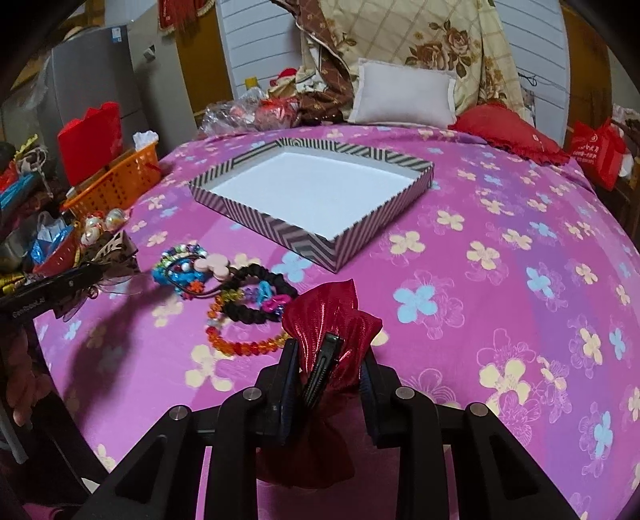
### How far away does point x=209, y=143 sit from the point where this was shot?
73.5 centimetres

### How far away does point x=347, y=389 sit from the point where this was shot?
10.2 centimetres

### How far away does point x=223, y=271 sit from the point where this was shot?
22.8 centimetres

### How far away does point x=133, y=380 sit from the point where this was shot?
16.0 centimetres

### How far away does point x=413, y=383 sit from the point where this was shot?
14.3 centimetres

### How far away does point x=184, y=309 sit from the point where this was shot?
21.0 centimetres

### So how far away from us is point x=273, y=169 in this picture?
40.8 centimetres

